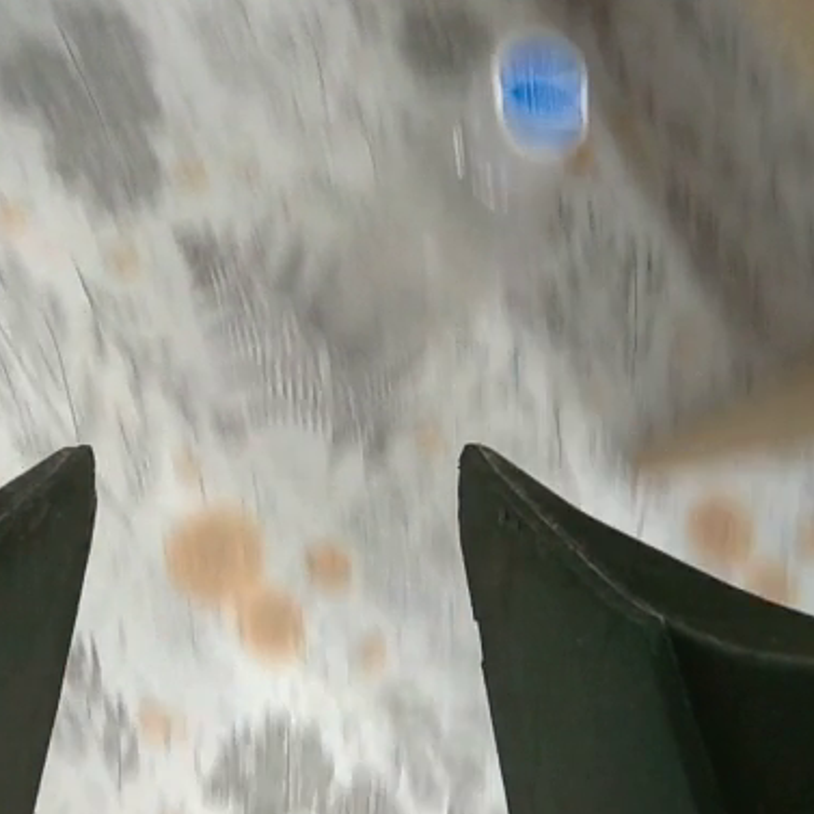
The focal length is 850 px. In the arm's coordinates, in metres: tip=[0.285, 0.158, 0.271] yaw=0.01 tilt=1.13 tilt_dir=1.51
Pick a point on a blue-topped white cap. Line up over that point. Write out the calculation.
Blue-topped white cap: pixel (538, 68)
Going straight down, the gripper lands at: (208, 534)
Error right in the image: about 0.183 m
Error up in the image: about 0.263 m
Image right, in the arm's axes = (cos(yaw), sin(yaw)) = (cos(0.01), sin(0.01)) = (1.000, 0.010)
Image up, in the arm's axes = (-sin(yaw), cos(yaw)) = (-0.010, 1.000)
Move = error right * image right + error up * image up = 0.183 * (1.000, 0.010) + 0.263 * (-0.010, 1.000) = (0.180, 0.265) m
New position = tip + move = (0.285, 0.158) + (0.180, 0.265) = (0.465, 0.423) m
Distance to move = sqrt(0.180^2 + 0.265^2) = 0.320 m
Lined up before the move (within 0.02 m)? 0.320 >= 0.02, so no
